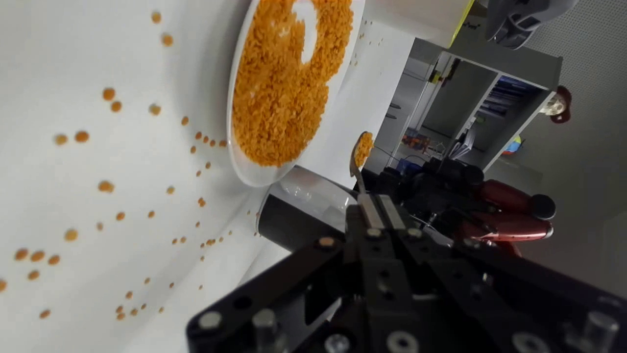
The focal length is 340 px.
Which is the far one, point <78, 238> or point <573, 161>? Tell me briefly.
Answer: The farther one is point <573, 161>.
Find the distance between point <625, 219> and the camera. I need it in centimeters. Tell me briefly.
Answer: It's roughly 262 centimeters from the lens.
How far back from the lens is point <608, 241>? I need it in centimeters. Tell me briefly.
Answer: That's 274 centimeters.
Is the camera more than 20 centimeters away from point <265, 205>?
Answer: Yes
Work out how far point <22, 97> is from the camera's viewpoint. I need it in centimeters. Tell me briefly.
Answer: 10 centimeters, roughly.
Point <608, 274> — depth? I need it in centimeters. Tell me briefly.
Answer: Close to 272 centimeters.
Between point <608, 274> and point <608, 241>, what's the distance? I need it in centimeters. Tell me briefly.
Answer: Just about 26 centimeters.
